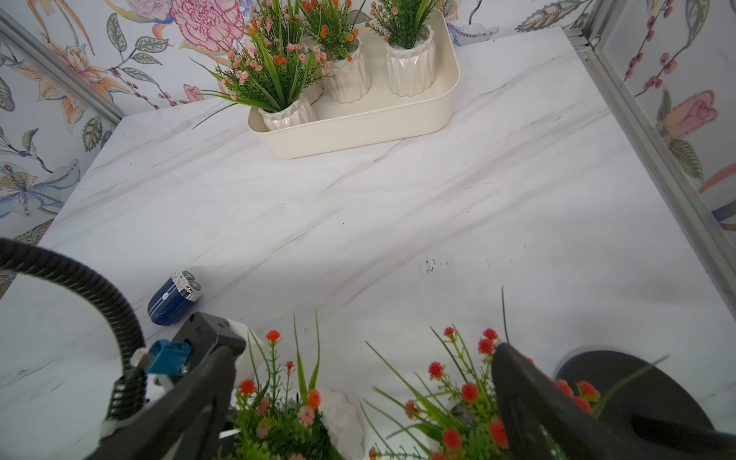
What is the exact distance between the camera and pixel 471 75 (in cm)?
48.7

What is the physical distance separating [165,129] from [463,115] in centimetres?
70.3

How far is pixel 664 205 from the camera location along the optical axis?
0.31m

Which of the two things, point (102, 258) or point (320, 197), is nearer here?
point (320, 197)

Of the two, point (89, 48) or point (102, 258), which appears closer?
point (102, 258)

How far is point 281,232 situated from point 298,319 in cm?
13.7

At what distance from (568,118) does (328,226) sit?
0.40 m

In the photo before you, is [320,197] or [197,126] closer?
[320,197]

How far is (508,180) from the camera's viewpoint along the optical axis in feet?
1.22

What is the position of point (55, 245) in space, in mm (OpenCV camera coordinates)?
(-635, 51, 535)

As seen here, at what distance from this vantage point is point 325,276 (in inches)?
14.58

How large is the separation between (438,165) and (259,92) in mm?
295

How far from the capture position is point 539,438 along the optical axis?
0.07 m

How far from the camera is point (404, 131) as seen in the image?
43.3 cm

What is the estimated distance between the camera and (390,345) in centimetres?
31.0

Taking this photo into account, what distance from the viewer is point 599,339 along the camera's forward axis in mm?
268

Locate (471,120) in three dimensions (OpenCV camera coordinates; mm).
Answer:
(191, -159, 438)
